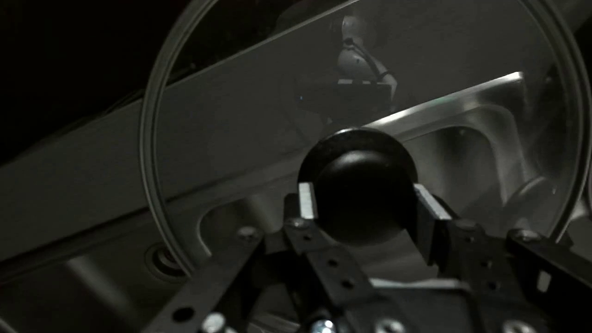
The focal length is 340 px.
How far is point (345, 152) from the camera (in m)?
0.159
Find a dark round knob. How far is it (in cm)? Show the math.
Pixel: (358, 167)
Edge pixels: (337, 132), (387, 239)
Span in the image = √((387 − 337)² + (239 − 132)²) = 118 px
Physical span ≈ 5.6 cm
Distance = focal length × physical span / span in the image = 340 × 5.6 / 118 = 16.1 cm
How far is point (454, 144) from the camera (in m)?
0.366
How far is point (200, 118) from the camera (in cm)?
37.5
